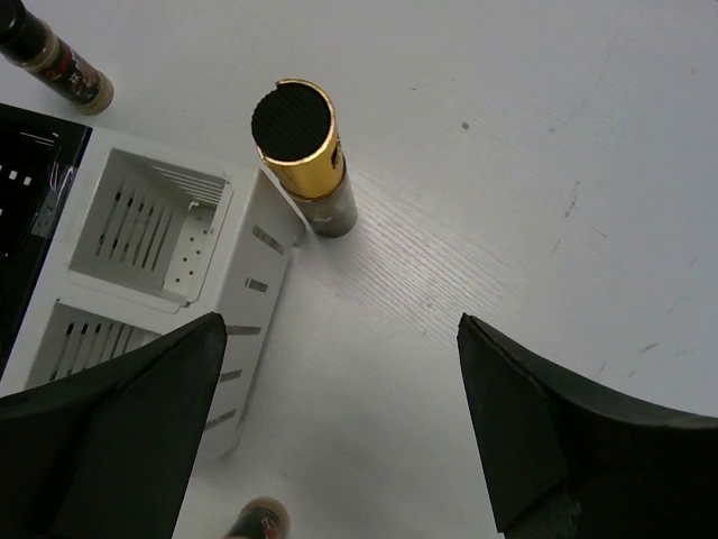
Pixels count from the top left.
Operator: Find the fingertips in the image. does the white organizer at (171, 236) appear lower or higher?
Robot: Higher.
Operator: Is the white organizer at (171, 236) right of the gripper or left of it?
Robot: Left.
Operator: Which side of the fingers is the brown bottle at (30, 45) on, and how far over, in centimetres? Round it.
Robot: Left: 23 cm.
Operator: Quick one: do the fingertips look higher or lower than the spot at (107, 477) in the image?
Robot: Higher.
